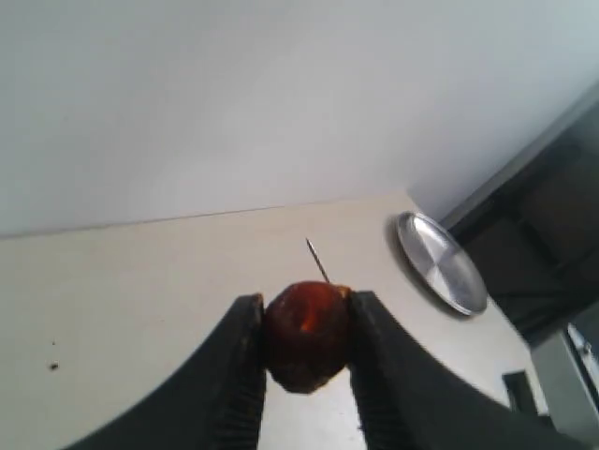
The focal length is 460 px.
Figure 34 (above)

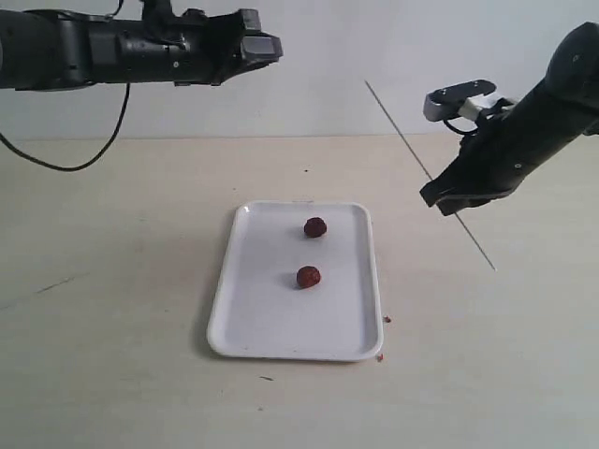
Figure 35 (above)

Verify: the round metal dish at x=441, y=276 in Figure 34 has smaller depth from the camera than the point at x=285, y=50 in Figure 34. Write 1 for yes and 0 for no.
0
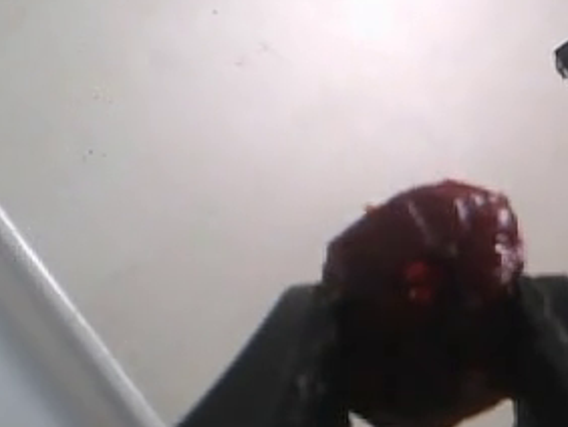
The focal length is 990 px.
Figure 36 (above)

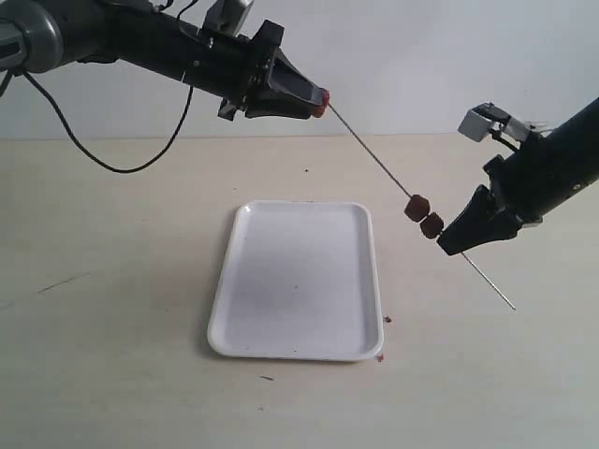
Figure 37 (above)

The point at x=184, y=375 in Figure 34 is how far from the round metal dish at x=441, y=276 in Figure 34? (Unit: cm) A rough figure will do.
77 cm
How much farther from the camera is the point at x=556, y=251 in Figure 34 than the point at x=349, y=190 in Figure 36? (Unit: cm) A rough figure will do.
271 cm
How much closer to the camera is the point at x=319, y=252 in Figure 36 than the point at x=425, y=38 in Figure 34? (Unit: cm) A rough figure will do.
7 cm
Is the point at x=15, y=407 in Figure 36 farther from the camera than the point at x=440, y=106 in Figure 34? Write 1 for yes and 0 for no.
0
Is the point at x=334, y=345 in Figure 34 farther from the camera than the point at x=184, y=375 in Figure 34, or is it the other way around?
the point at x=334, y=345 in Figure 34
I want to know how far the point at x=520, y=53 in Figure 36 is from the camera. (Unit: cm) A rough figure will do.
58 cm
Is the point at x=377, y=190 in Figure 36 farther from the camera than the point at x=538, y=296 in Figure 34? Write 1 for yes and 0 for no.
0
